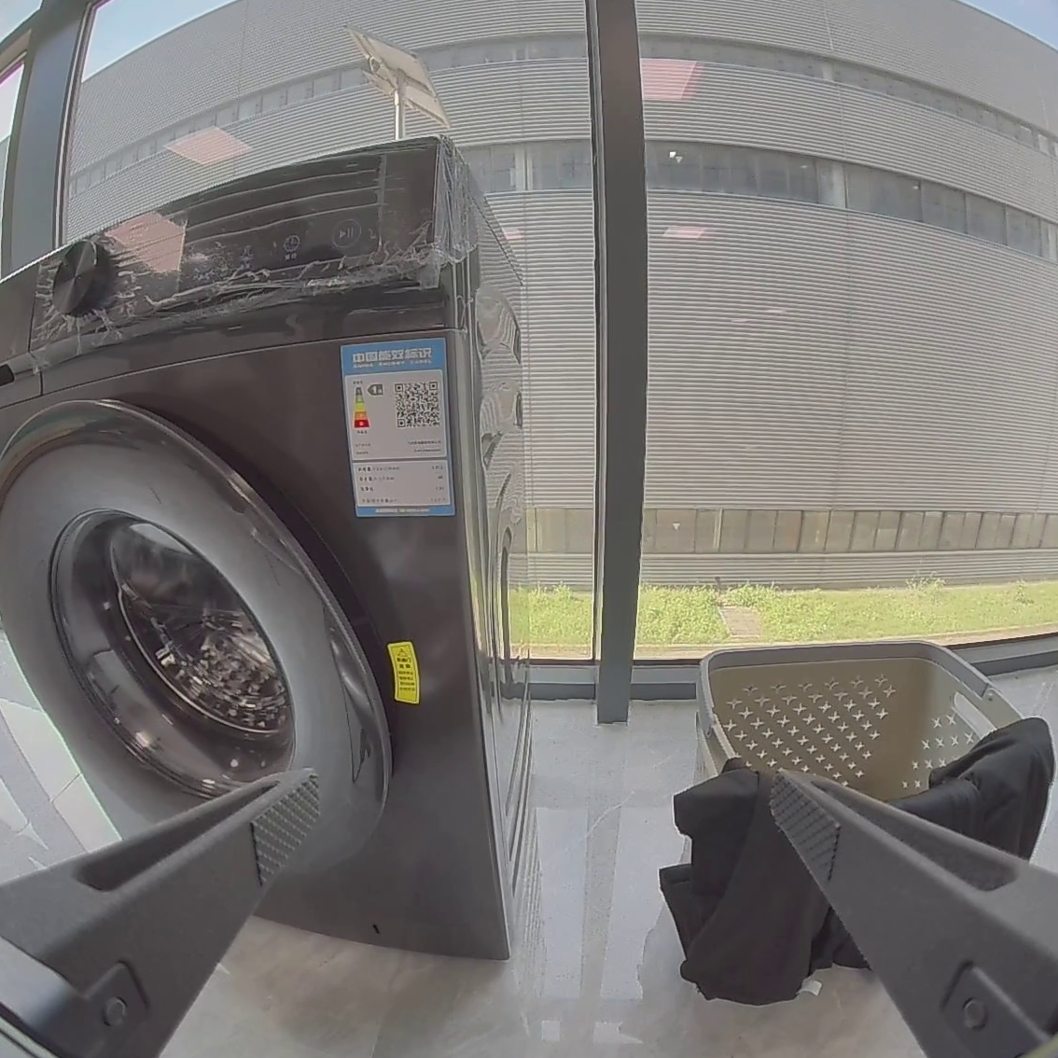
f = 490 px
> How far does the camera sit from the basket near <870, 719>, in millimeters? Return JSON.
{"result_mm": 599}
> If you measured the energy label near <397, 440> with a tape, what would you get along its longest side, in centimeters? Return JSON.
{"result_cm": 10.9}
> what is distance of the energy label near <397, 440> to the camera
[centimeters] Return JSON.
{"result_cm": 29.4}
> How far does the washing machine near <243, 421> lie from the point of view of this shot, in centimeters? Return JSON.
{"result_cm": 29.5}
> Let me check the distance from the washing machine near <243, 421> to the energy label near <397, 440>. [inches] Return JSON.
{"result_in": 4.5}
